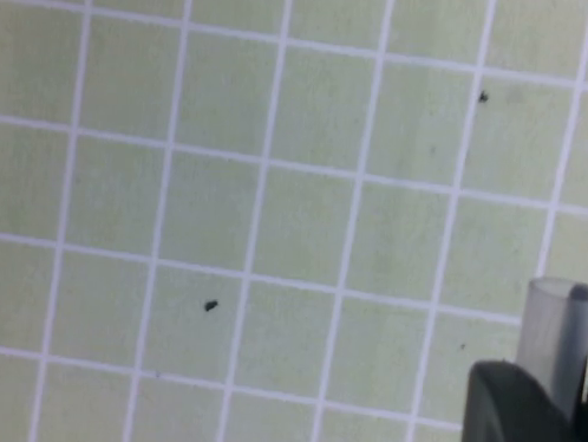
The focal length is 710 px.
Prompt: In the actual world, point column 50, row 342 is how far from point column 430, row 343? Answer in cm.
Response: 16.1 centimetres

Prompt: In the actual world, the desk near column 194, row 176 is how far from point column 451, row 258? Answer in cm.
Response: 11.2 centimetres

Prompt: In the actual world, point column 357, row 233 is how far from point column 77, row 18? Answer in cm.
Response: 14.4 centimetres

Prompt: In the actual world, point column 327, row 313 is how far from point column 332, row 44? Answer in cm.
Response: 11.1 centimetres

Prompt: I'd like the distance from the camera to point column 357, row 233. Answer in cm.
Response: 29.7 centimetres

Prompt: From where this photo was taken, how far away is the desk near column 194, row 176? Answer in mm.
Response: 296 millimetres

